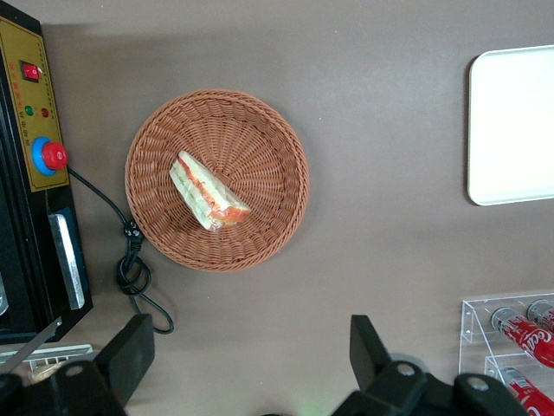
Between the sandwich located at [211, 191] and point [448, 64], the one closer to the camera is the sandwich located at [211, 191].
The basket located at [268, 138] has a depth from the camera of 561 millimetres.
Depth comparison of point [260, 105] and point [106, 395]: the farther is point [260, 105].
